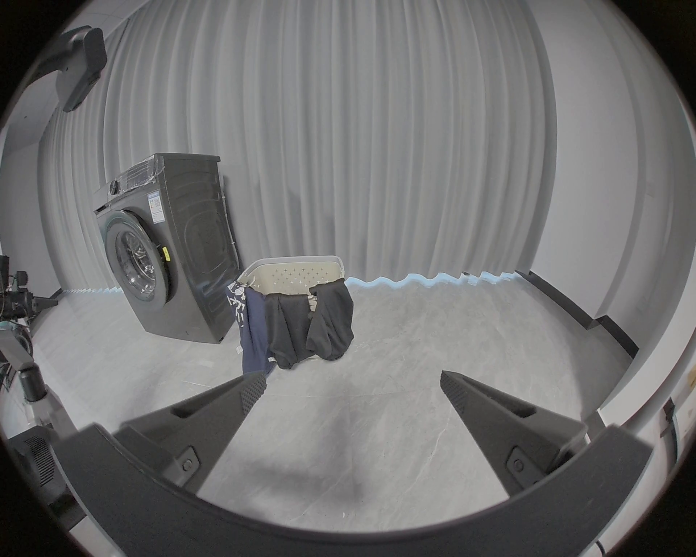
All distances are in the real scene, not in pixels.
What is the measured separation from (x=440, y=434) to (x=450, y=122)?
1.411 metres

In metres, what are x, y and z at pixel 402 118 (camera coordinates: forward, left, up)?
(0.788, -0.286, 0.840)

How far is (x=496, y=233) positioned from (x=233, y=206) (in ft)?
5.728

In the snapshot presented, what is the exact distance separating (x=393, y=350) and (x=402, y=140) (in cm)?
105.5

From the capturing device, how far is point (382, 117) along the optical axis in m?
0.785

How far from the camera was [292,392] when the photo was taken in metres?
0.604

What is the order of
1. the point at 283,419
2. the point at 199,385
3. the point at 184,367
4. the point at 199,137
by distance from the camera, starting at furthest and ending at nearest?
1. the point at 199,137
2. the point at 184,367
3. the point at 199,385
4. the point at 283,419

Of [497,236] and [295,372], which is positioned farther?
[497,236]

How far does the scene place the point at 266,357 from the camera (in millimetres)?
615

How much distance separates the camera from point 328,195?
1.004 m

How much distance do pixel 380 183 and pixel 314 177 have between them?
371 mm

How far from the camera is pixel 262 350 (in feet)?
1.962

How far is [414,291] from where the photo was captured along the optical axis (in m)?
1.194

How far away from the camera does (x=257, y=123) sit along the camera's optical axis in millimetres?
750

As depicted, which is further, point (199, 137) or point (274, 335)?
point (199, 137)

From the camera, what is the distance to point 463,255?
1175mm

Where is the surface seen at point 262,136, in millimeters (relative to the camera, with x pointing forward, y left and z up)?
(802, 455, 752)

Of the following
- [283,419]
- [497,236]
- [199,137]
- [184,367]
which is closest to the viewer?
[283,419]

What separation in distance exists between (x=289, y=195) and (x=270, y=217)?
17.3 cm

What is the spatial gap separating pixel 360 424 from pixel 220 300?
2.664 feet

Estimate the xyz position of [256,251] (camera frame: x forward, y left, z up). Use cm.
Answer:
(116.4, 60.6, 17.7)

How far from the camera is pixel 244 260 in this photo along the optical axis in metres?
1.128
